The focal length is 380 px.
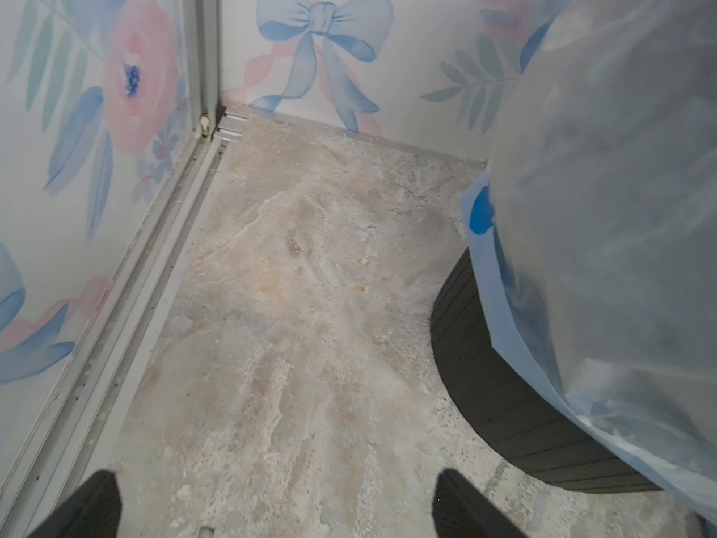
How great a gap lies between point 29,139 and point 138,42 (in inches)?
5.92

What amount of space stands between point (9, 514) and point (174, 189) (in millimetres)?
292

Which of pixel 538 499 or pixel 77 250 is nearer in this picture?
pixel 77 250

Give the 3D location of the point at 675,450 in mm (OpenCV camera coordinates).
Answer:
(130, 72, 195)

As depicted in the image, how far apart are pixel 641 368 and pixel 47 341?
33.6 cm

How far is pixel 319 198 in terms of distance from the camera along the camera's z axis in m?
0.39

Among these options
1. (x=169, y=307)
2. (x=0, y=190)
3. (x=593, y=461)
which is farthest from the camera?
(x=169, y=307)

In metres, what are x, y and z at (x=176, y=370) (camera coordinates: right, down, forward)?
(-0.133, 0.070, 0.257)

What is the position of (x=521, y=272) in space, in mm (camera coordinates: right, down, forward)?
(77, 2, 211)

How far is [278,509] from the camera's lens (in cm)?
23.4

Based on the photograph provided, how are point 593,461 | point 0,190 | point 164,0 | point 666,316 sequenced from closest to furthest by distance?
point 666,316 → point 0,190 → point 593,461 → point 164,0

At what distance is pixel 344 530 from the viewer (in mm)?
241

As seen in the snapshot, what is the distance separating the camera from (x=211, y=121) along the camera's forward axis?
449 millimetres

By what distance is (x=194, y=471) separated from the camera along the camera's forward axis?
22.8 centimetres

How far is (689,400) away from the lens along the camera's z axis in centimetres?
16.8

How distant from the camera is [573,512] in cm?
29.5

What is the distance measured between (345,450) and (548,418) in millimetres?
123

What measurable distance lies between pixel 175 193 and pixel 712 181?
0.39m

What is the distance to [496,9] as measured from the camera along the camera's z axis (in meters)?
0.40

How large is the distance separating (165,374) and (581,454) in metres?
0.26

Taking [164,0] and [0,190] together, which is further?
[164,0]

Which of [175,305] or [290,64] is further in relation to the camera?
[290,64]

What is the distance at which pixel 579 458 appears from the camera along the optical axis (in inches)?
9.99
